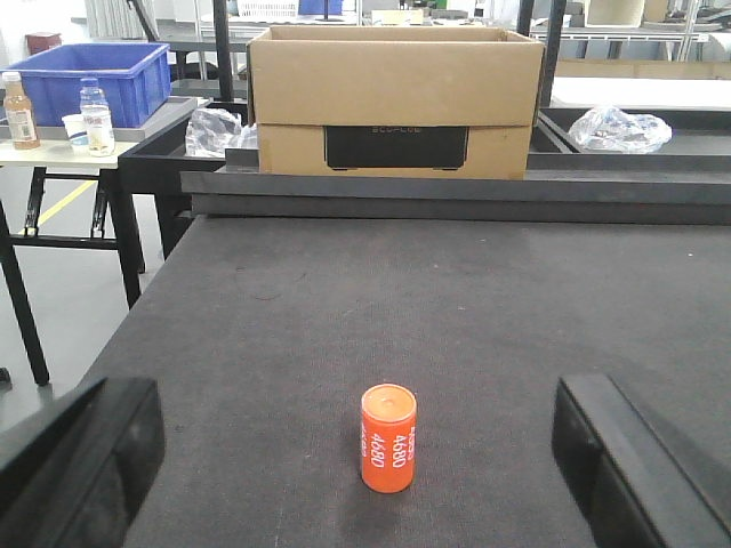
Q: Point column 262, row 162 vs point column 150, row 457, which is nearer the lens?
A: point column 150, row 457
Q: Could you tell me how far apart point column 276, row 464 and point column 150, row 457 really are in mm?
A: 430
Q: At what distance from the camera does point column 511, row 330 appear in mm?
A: 690
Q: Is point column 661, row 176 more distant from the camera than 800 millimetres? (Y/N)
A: Y
